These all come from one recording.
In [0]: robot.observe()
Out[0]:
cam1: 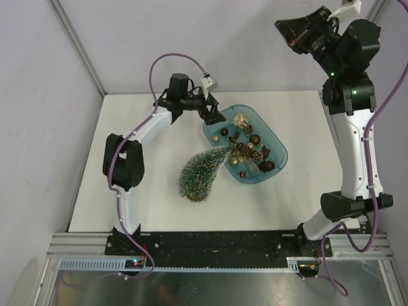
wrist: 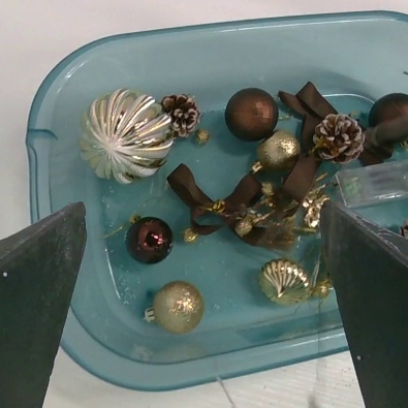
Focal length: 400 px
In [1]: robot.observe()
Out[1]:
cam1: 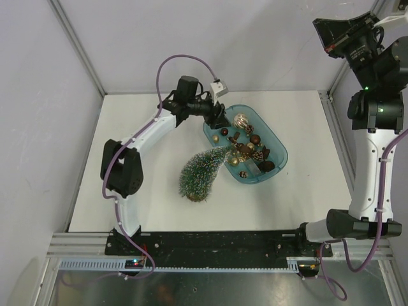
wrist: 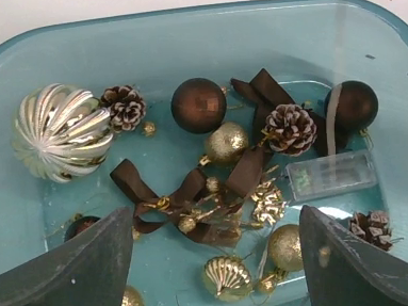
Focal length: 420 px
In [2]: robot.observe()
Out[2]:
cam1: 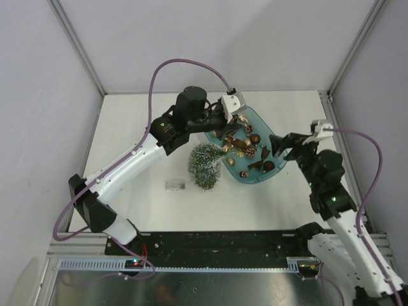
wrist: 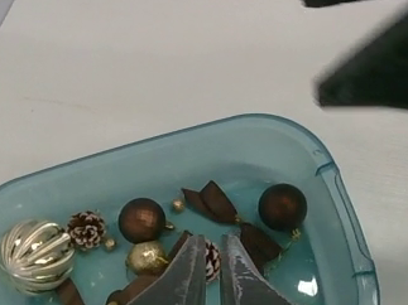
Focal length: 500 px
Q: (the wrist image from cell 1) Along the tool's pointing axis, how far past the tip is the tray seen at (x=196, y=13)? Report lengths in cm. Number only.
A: 21.6
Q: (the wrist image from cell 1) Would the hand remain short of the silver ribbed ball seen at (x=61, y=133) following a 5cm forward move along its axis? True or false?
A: True.
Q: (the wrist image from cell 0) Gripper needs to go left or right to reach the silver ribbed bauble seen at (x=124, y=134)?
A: left
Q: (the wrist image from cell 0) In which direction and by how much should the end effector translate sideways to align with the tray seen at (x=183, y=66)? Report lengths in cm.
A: left 1.9
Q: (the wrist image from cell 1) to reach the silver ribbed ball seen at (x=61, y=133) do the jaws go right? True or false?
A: False.
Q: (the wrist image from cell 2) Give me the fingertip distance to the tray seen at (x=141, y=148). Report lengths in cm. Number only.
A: 33.9
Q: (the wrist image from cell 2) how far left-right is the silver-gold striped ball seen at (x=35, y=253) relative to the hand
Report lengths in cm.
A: left 16.8
